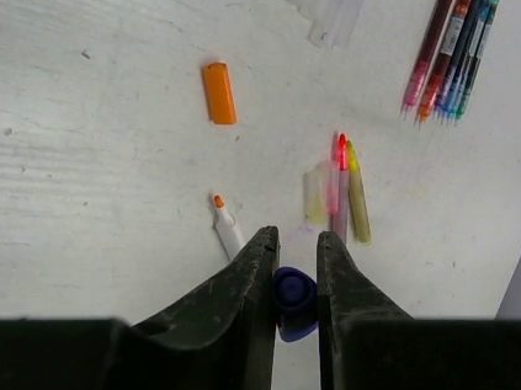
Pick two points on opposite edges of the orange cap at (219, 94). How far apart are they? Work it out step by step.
Real size ≈ 3.1 cm
Endpoints: (214, 64), (224, 124)
Apparent size = √((224 − 214)² + (124 − 64)²) = 61 px
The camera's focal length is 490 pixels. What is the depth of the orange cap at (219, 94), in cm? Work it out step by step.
Depth = focal length × real size ÷ apparent size = 490 × 3.1 ÷ 61 = 24.9 cm
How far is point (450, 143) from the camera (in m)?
0.471
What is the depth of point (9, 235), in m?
0.202
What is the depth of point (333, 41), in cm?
29.7
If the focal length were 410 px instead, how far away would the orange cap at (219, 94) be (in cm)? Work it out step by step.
Depth = focal length × real size ÷ apparent size = 410 × 3.1 ÷ 61 = 20.8 cm
